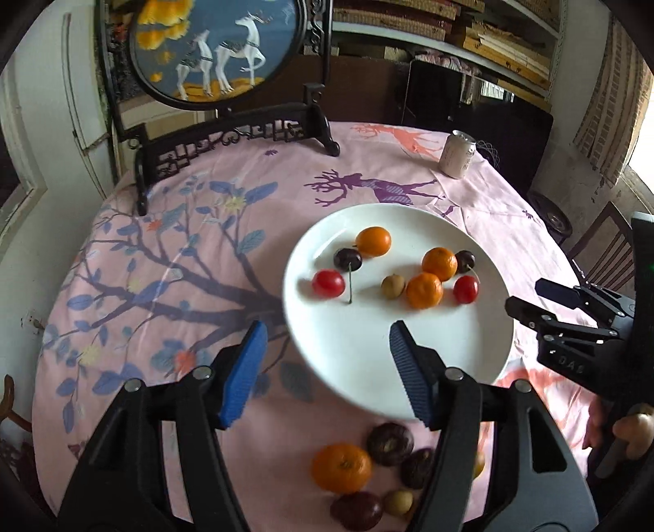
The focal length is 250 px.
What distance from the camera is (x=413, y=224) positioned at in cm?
31.4

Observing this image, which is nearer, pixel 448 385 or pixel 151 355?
pixel 448 385

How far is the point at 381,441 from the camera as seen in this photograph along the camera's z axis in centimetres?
15.9

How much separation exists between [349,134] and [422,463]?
0.60 m

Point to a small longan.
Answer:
(398, 503)

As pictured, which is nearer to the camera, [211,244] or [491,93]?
[211,244]

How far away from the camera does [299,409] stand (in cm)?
18.8

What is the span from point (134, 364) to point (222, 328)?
113mm

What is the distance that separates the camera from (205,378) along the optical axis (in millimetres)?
70

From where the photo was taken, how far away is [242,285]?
264 mm

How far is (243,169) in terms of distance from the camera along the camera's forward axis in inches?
16.03

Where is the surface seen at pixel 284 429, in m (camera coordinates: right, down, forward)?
(-0.036, 0.143, 0.175)

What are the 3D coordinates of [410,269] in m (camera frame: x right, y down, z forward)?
(0.099, 0.011, 0.285)

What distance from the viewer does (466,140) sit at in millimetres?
394

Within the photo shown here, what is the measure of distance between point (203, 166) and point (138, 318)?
308 millimetres

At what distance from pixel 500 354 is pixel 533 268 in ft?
0.69

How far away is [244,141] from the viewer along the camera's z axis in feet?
1.58
